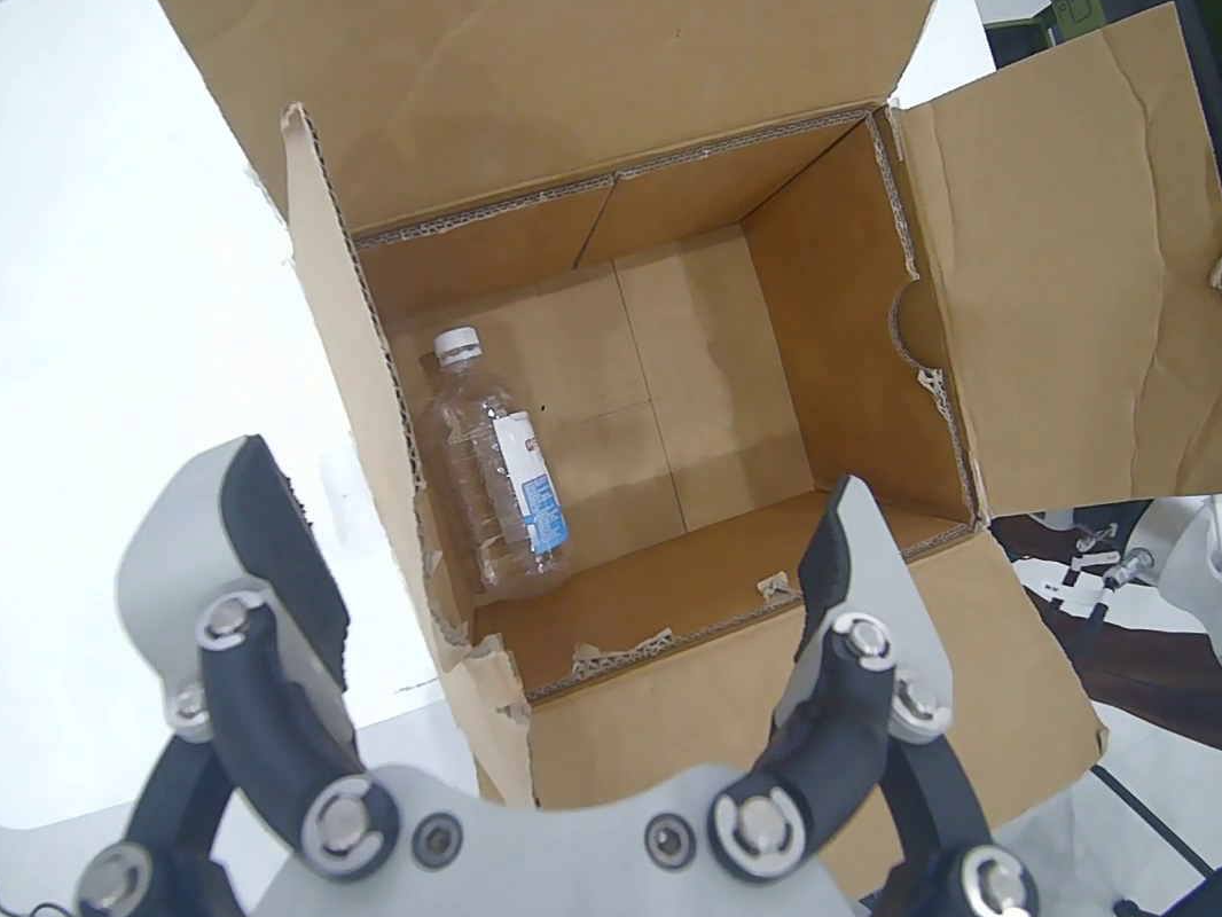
In image terms, the vertical direction the bottle must move to reach the box at (593, 89) is up.
Camera depth of the bottle relative to the box at (593, 89): farther.
